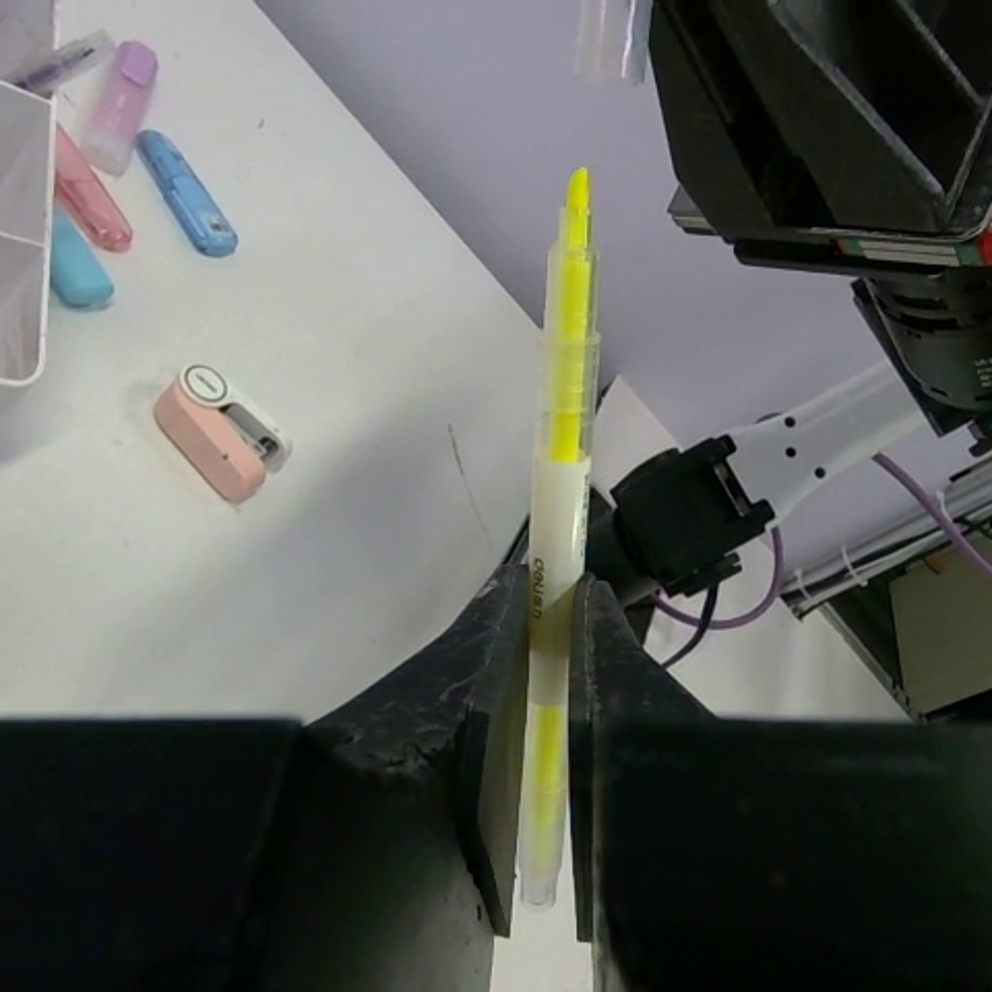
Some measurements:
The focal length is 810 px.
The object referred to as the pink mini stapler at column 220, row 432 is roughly six centimetres long.
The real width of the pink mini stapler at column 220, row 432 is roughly four centimetres.
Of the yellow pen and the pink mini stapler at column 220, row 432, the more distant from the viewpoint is the pink mini stapler.
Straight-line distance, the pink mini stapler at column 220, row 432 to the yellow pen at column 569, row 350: thirty-one centimetres.
